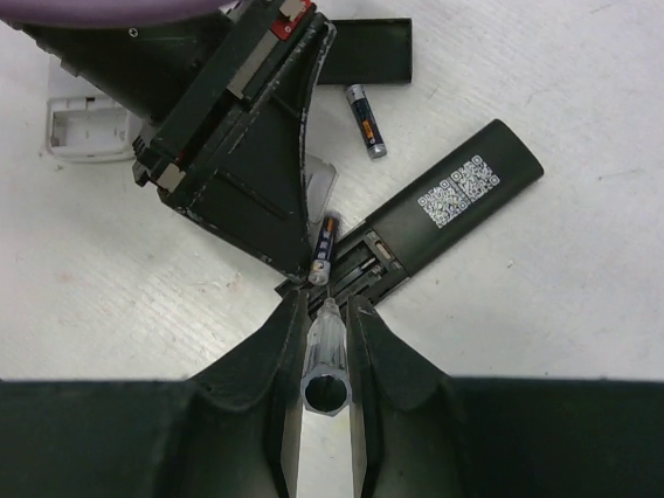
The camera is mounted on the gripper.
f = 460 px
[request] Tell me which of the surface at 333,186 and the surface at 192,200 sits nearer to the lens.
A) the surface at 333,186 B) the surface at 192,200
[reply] B
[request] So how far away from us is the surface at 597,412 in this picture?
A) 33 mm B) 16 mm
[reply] A
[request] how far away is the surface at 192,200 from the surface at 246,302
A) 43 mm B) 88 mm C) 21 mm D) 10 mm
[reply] B
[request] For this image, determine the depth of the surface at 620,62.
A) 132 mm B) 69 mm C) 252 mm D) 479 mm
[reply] C
